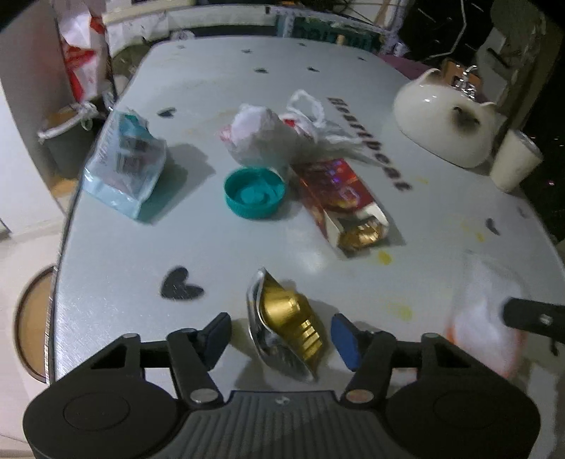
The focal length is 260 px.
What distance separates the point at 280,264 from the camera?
0.20 metres

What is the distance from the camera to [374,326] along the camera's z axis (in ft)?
0.58

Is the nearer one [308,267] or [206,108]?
[308,267]

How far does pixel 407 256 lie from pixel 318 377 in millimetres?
132

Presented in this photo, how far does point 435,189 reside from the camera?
28.0 cm

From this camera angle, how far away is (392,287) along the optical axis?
0.647ft

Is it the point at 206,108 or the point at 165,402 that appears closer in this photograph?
the point at 165,402

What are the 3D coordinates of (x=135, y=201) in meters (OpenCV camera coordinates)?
(-0.124, -0.048, 0.195)

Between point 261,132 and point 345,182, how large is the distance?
3.32 inches

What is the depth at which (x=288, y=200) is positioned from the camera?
0.23 meters

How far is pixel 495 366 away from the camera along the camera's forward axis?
169 millimetres

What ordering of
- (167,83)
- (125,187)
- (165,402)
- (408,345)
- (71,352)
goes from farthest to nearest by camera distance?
(167,83)
(125,187)
(71,352)
(408,345)
(165,402)

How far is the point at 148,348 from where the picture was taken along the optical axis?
0.283 ft

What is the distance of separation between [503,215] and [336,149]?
277 millimetres

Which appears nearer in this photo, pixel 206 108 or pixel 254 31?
pixel 206 108

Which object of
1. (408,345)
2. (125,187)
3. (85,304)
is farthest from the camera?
(125,187)

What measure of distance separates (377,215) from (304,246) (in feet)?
0.21

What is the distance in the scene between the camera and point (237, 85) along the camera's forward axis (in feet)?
1.16

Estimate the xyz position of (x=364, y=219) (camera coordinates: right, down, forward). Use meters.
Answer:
(0.064, -0.030, 0.199)

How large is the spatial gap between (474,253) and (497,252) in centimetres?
5.4

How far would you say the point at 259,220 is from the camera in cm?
21.3

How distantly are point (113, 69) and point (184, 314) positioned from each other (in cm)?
97.7

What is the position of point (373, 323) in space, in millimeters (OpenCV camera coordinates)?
(66, 47, 180)
